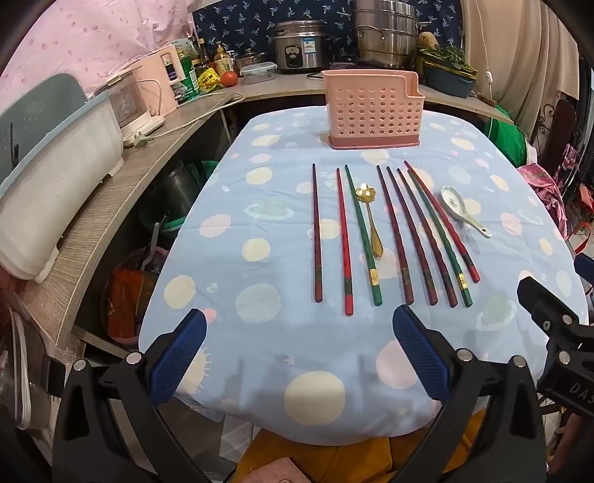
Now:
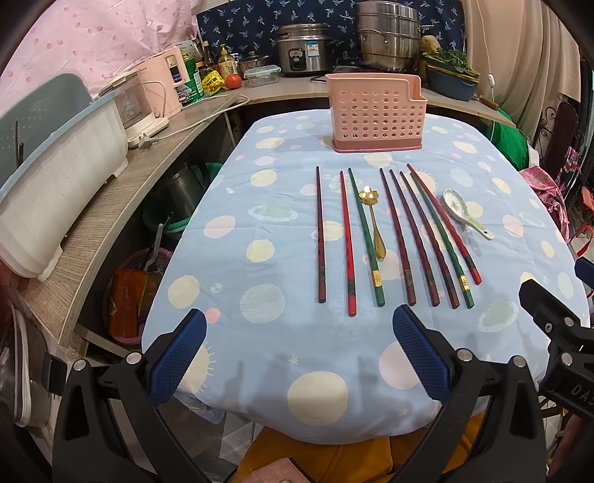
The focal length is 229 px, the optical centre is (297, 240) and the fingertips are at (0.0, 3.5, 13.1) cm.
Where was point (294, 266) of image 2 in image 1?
[290, 265]
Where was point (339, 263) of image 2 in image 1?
[335, 261]
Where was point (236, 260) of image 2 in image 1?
[231, 259]
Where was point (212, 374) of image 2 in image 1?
[208, 375]
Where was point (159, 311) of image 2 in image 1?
[155, 312]
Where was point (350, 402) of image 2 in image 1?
[349, 402]
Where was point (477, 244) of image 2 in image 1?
[475, 242]
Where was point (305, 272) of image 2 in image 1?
[301, 271]
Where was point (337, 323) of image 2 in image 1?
[333, 323]
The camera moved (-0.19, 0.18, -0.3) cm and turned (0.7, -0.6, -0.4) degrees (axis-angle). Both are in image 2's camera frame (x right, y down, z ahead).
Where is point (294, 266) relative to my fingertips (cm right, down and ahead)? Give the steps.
In image 1: (290, 265)
Lens distortion: small
Corrected for the turn = (290, 265) rotated by (-0.7, 0.6, 0.4) degrees = (292, 268)
Parallax in x = 292 - 294 = -2 px, too small to triangulate
Depth ≈ 25.7 cm
Right of the camera = (x - centre x) * depth / focal length = (294 - 297) * 25.7 / 229 = -0.3 cm
Down from the camera = (y - centre y) * depth / focal length = (266 - 240) * 25.7 / 229 = 2.9 cm
From the fingertips = (right, down, depth) - fingertips = (-0.3, 2.9, 25.7) - (0.0, 3.5, 13.1) = (-0.3, -0.6, 12.6) cm
If I closed now, would that point be between the fingertips? no
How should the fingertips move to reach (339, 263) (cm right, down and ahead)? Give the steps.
In image 1: (335, 261)
Lens distortion: small
Corrected for the turn = (335, 261) rotated by (-0.7, 0.6, 0.4) degrees = (337, 264)
Parallax in x = 337 - 339 = -2 px, too small to triangulate
Depth ≈ 25.2 cm
Right of the camera = (x - centre x) * depth / focal length = (339 - 297) * 25.2 / 229 = 4.6 cm
Down from the camera = (y - centre y) * depth / focal length = (263 - 240) * 25.2 / 229 = 2.5 cm
From the fingertips = (right, down, depth) - fingertips = (4.6, 2.5, 25.2) - (0.0, 3.5, 13.1) = (4.6, -1.0, 12.1) cm
If I closed now, would that point be between the fingertips? no
